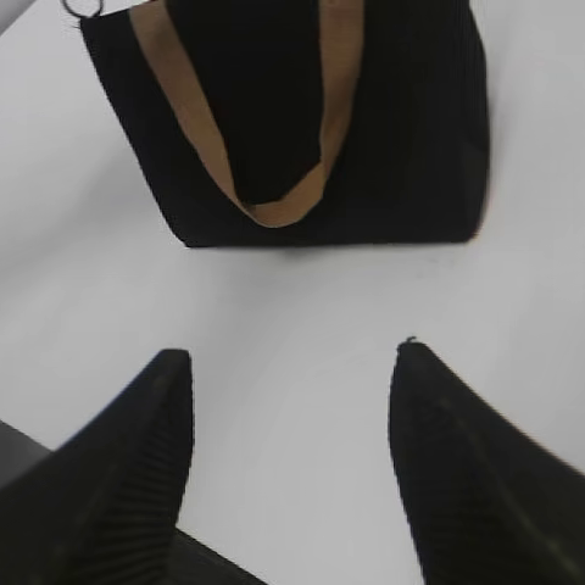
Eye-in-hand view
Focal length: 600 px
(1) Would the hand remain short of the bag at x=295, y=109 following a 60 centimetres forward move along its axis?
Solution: no
